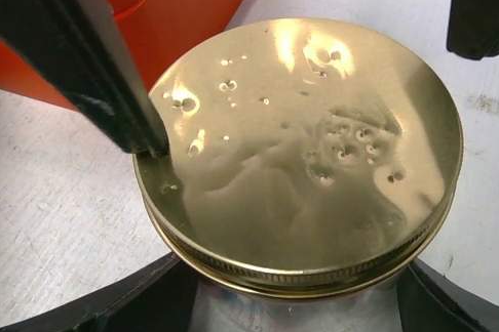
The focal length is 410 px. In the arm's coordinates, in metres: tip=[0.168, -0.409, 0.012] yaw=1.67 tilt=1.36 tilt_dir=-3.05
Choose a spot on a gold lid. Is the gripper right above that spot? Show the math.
Gold lid: at (305, 180)
Spot straight below the gripper: (295, 262)
Offset right in the image ≈ 0.003 m
Offset up in the image ≈ -0.004 m
Image right, in the arm's axes = (cos(yaw), sin(yaw)) = (cos(1.67), sin(1.67)) = (-0.099, 0.995)
Image up, in the arm's axes = (-sin(yaw), cos(yaw)) = (-0.995, -0.099)
Move = offset right × image right + offset up × image up = 0.003 × (-0.099, 0.995) + (-0.004) × (-0.995, -0.099) = (0.004, 0.003) m
New position = tip + move = (0.168, -0.409) + (0.004, 0.003) = (0.172, -0.406) m
Distance to move = √(0.004² + 0.003²) = 0.005 m
Lined up (within 0.02 m)? 0.005 < 0.02, so yes
